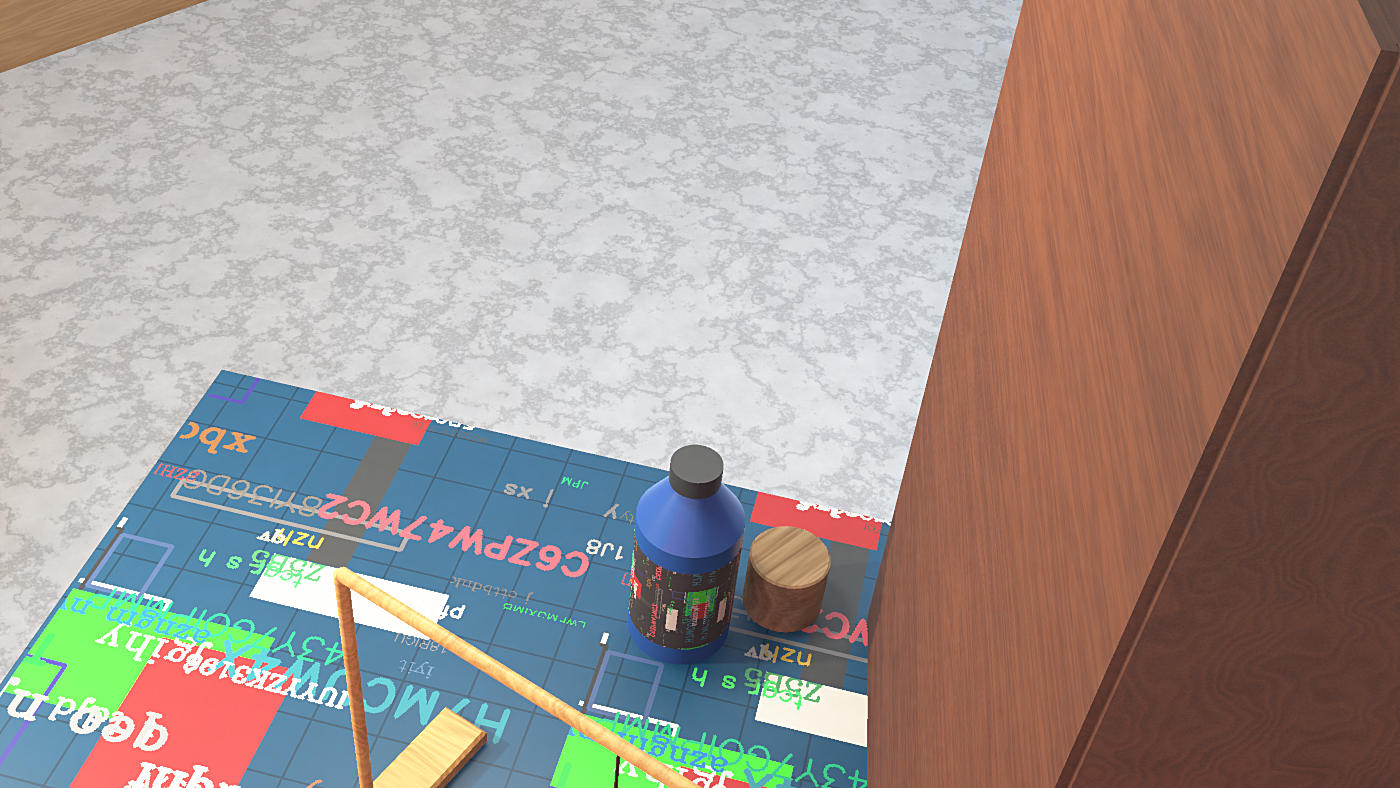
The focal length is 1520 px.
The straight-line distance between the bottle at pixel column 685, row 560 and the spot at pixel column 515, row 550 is 16 cm.
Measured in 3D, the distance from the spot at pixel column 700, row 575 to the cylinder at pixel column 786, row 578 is 8 cm.
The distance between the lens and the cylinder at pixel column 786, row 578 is 92 cm.
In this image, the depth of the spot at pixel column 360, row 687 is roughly 74 cm.
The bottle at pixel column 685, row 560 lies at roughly 86 cm from the camera.
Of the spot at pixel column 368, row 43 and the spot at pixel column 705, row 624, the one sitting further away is the spot at pixel column 368, row 43.
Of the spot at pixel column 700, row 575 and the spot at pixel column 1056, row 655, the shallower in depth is the spot at pixel column 1056, row 655.
